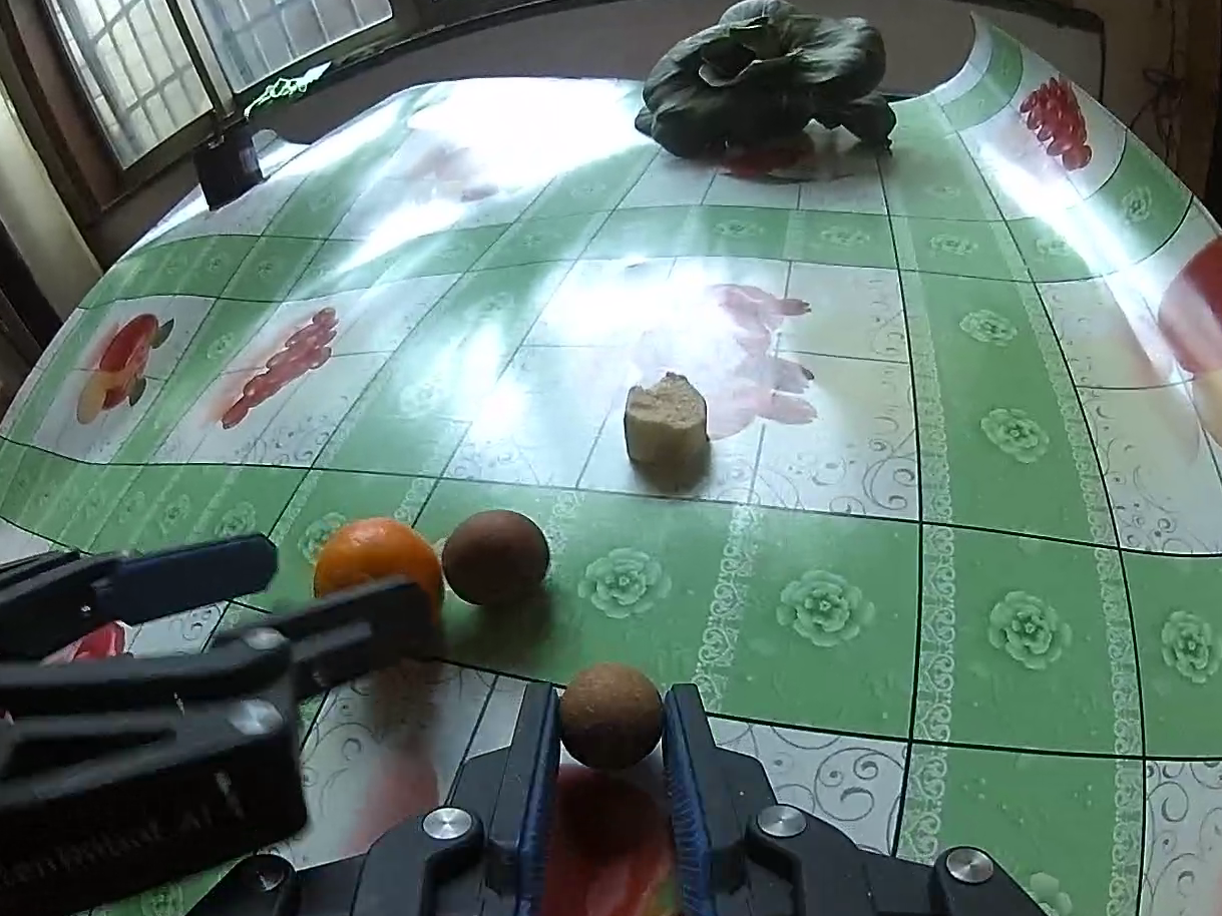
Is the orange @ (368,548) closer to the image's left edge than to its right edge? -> yes
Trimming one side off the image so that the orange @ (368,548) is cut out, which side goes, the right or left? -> left
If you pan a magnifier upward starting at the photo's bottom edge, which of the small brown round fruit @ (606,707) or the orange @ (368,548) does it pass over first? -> the small brown round fruit
